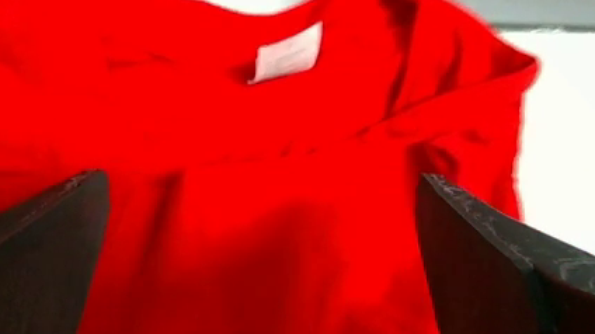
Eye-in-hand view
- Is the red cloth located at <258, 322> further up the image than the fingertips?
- No
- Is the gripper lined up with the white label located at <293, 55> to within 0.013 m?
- No
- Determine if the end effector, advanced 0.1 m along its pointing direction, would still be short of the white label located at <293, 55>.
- No
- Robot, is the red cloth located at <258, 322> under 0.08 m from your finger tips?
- Yes
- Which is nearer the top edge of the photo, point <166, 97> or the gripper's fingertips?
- Point <166, 97>
